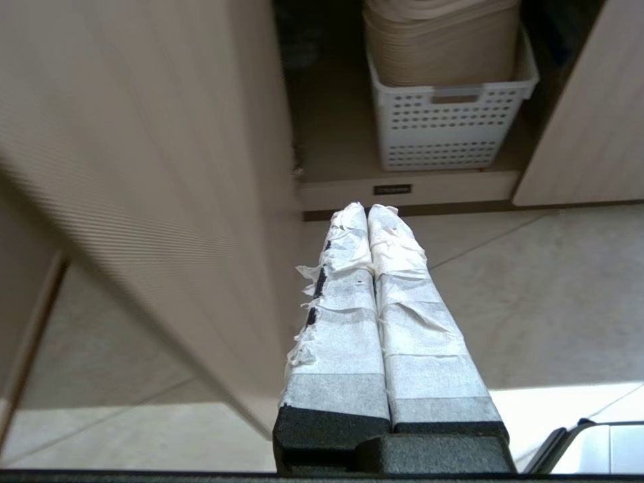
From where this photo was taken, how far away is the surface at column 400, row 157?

0.831 m

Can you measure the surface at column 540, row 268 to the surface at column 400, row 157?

0.340 m

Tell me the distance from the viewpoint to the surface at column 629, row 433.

0.420 m

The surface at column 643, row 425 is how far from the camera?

0.421 m

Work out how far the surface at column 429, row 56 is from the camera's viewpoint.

0.667 m

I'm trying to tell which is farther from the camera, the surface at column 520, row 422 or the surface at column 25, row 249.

The surface at column 25, row 249

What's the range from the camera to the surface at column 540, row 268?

0.813 m

